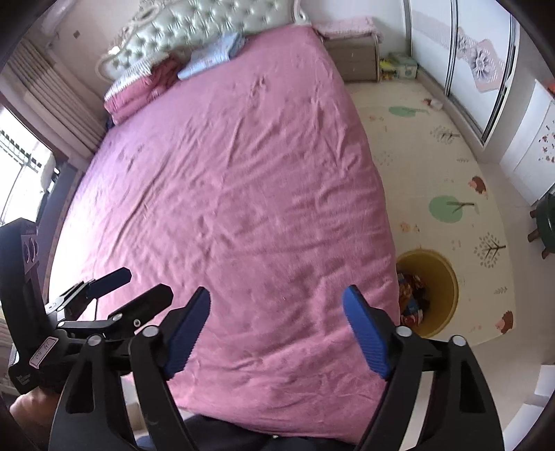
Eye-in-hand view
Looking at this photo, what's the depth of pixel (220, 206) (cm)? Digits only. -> 50.3
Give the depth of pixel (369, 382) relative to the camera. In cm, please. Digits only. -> 26.2
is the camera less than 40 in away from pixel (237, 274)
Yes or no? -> yes
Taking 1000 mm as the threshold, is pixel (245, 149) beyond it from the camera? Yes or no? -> no
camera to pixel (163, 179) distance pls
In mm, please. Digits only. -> 643
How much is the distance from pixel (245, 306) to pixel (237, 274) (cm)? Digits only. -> 6.7
